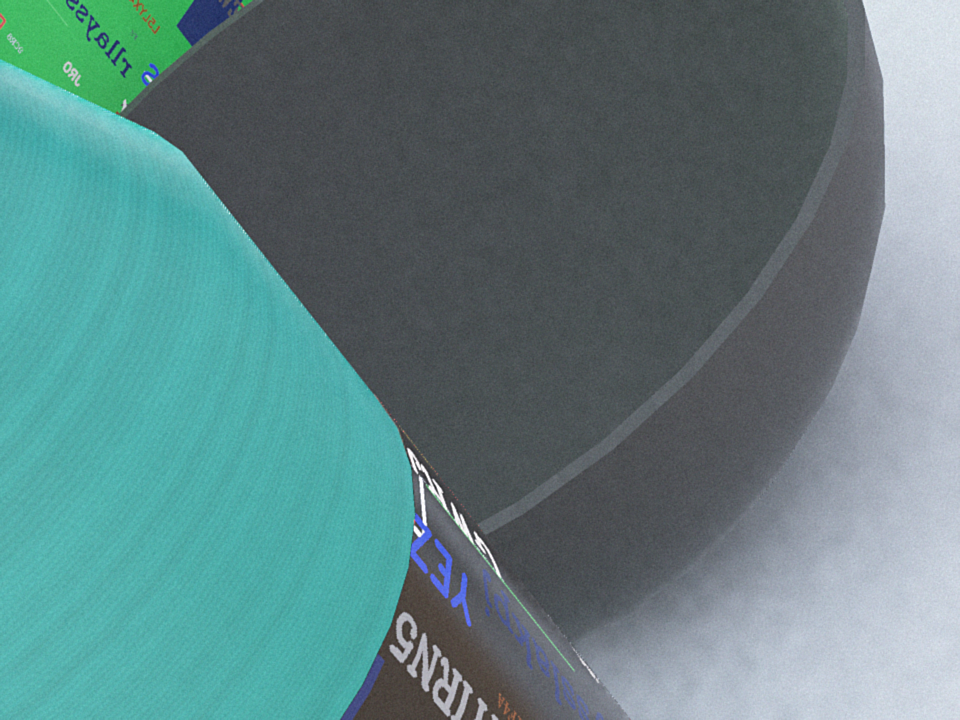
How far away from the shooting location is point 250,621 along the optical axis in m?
0.208

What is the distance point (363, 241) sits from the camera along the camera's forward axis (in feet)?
1.645

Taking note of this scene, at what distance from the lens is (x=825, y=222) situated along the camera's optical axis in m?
0.363

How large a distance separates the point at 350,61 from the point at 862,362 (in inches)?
5.10

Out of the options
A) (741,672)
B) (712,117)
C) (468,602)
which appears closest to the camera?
(468,602)

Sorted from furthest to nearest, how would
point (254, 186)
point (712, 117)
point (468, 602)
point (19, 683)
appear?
1. point (254, 186)
2. point (712, 117)
3. point (468, 602)
4. point (19, 683)

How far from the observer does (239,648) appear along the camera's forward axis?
20.7 centimetres

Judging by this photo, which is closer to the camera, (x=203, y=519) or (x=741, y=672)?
(x=203, y=519)

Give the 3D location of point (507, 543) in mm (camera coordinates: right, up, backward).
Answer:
(4, -27, -350)

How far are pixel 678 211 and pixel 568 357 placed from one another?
0.036 m

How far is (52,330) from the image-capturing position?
19.5 cm

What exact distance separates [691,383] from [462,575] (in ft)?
0.389

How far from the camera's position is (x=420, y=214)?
50.1cm

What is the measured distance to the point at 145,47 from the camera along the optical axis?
20.98 inches

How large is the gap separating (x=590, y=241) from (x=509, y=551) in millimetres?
147

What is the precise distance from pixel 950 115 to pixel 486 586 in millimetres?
257

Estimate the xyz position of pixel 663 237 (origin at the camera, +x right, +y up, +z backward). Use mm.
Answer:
(36, 24, -478)

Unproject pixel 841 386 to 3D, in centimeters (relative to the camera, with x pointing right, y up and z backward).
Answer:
(6.6, -0.5, -43.6)

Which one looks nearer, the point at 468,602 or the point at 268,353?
the point at 268,353

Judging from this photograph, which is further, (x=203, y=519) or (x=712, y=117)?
(x=712, y=117)

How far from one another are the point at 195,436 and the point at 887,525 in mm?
227

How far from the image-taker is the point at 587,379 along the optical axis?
0.466 meters

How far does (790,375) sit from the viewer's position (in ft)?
1.204
